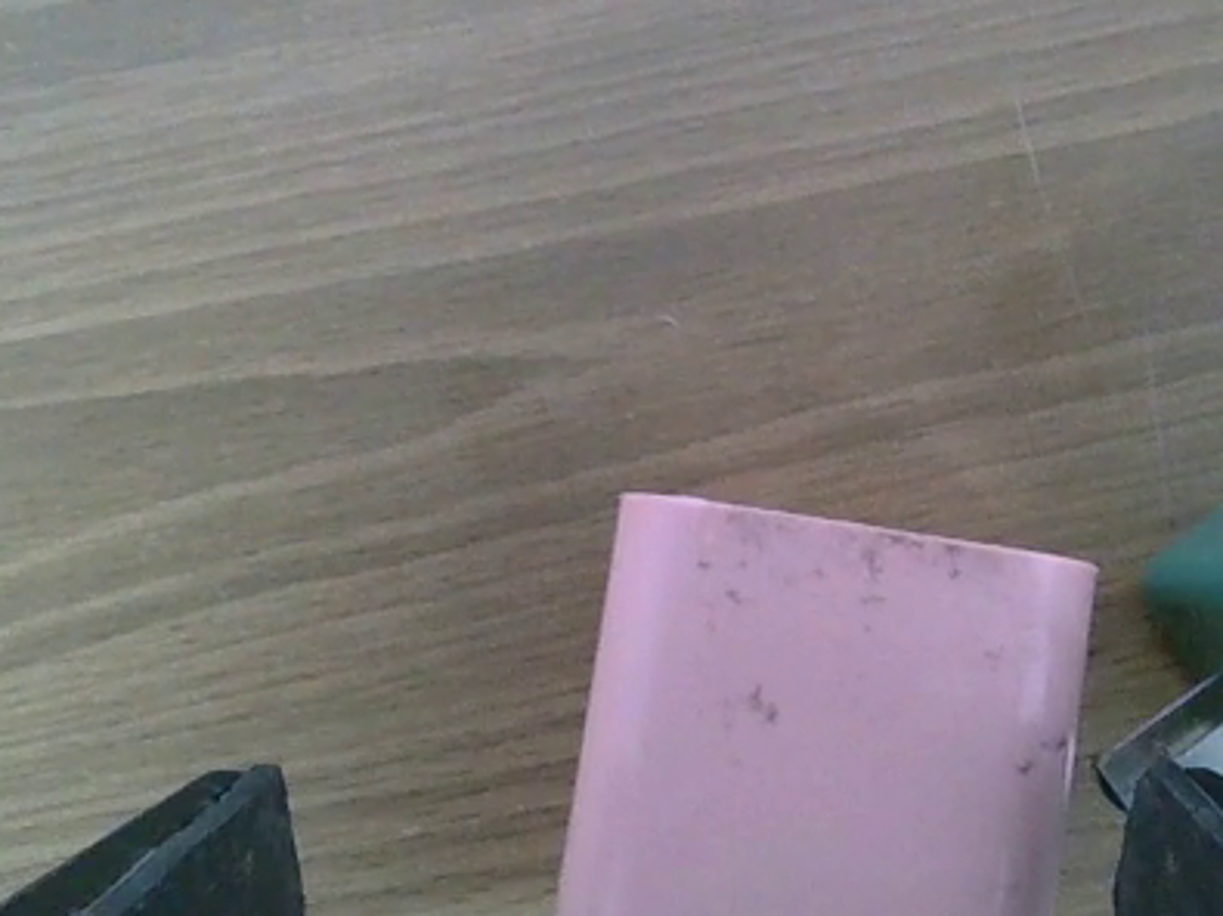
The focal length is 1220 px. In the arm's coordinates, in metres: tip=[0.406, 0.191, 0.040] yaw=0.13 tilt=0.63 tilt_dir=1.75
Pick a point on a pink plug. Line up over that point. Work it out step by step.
Pink plug: pixel (831, 753)
Spot straight below the gripper: (714, 839)
Offset right in the picture ≈ 0.010 m
Offset up in the picture ≈ 0.007 m
Picture right, in the arm's axes = (cos(yaw), sin(yaw)) = (cos(0.13), sin(0.13)) = (0.992, 0.130)
Picture up, in the arm's axes = (-sin(yaw), cos(yaw)) = (-0.130, 0.992)
Move = offset right * picture right + offset up * picture up = 0.010 * (0.992, 0.130) + 0.007 * (-0.130, 0.992) = (0.009, 0.008) m
Target = tip + move = (0.406, 0.191) + (0.009, 0.008) = (0.415, 0.199) m
Length of the move = sqrt(0.009^2 + 0.008^2) = 0.012 m
Lined up already (within 0.02 m)? 0.012 < 0.02, so yes
